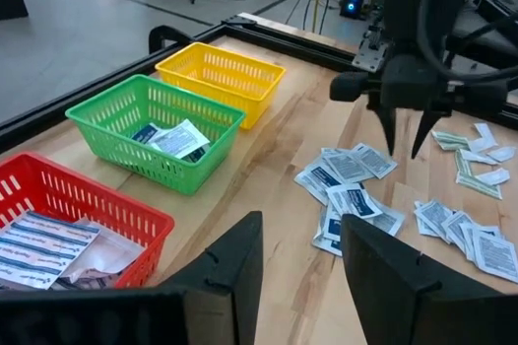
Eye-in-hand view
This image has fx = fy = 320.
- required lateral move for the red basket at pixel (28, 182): Left
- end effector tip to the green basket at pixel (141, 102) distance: 35.7 centimetres
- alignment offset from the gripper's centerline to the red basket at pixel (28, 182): 22.2 centimetres to the left; 4.6 centimetres down
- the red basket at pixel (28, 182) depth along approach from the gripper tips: 15.1 centimetres
